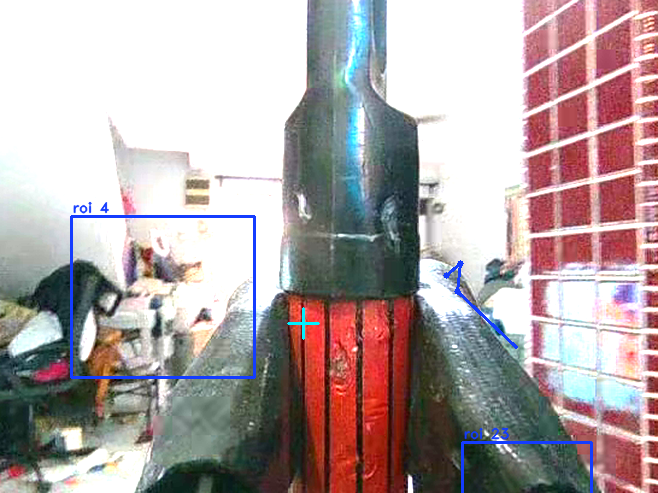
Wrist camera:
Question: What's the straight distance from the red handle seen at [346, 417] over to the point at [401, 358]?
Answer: Roughly 12 millimeters in a straight line.

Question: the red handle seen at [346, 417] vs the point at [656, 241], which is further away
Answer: The point at [656, 241] is the more distant one.

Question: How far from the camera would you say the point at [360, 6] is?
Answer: The camera is 72 millimeters from the point at [360, 6].

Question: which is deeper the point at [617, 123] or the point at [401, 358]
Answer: Probably the point at [617, 123].

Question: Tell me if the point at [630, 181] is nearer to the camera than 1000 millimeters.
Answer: Yep

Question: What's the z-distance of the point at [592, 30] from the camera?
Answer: I'd estimate 523 millimeters.

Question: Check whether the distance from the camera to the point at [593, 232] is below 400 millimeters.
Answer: Nope

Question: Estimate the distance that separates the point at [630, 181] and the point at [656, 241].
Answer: ~62 millimeters

